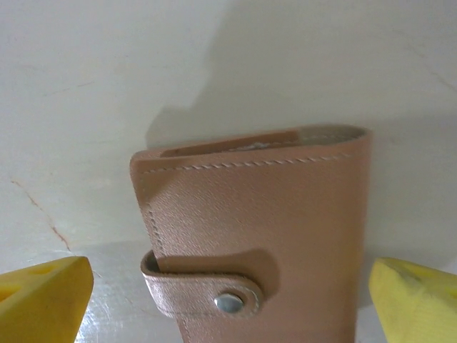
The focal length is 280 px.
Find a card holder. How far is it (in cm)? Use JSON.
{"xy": [264, 229], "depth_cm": 8.5}
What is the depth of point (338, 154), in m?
0.075
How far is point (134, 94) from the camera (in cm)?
9.0
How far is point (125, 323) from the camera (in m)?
0.141
